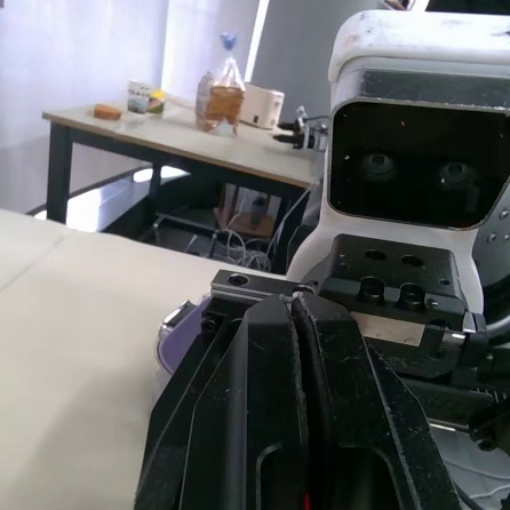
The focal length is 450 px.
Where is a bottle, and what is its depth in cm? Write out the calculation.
Position in the image: (220, 96)
Edge pixels: (201, 79), (243, 88)
Apparent size = sqrt((243 - 201)^2 + (88 - 79)^2) = 43 px
True size ≈ 12.1 cm
Distance = focal length * true size / apparent size = 450 * 12.1 / 43 = 126.6 cm
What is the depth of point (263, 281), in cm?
12.1
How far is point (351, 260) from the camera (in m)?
0.118
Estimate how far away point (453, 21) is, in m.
0.096
